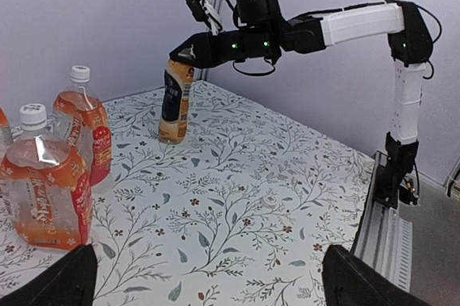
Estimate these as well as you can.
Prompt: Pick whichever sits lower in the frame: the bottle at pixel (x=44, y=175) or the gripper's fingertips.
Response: the gripper's fingertips

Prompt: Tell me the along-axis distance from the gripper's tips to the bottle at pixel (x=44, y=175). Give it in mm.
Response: 138 mm

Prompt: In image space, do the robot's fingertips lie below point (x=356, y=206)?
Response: yes

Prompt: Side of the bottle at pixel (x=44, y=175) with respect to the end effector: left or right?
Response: left

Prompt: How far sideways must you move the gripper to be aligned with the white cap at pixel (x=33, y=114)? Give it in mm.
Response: left by 177 mm

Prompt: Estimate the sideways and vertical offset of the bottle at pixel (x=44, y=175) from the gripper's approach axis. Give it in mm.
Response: left by 174 mm, down by 66 mm

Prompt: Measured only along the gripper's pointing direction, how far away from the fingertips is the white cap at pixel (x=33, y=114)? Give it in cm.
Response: 15.3 cm

